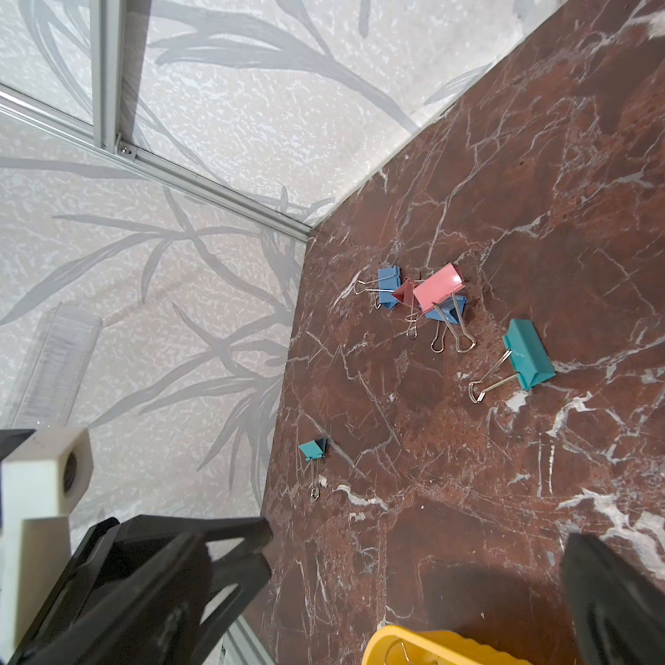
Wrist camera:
Tell me how much farther the gripper must advance to line up with the yellow tray near 383,645. [centimetres] 9.6
Gripper needs to go left or right to reach the teal clip near 527,354? right
To aim at the yellow tray near 383,645, where should the TCP go, across and up or down, in centimetres? 0.2 to the left; 24.2 down
How far ahead of the fingertips, in the direction they point, is the teal clip near 527,354, in centimetres? 19.5
